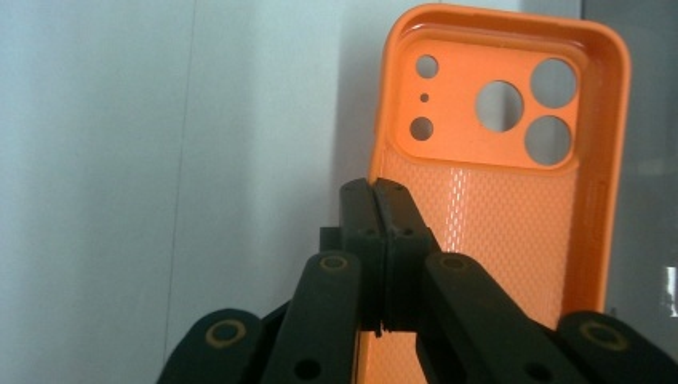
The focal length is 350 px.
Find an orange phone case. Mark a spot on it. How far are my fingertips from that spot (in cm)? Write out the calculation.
Where the fingertips would meet: pixel (365, 211), depth ≈ 11.2 cm
Orange phone case: pixel (517, 205), depth ≈ 10.0 cm
Ahead = object depth - fingertip depth = 10.0 - 11.2 = -1.2 cm
Right of the fingertips ≈ 4.3 cm
Down from the fingertips ≈ -0.2 cm
Straight-line distance = √(ahead² + right² + down²) = √((-1.2)² + 4.3² + (-0.2)²) = 4.5 cm
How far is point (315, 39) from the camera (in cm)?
13.0
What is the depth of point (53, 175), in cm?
11.3
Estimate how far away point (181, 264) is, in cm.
11.9
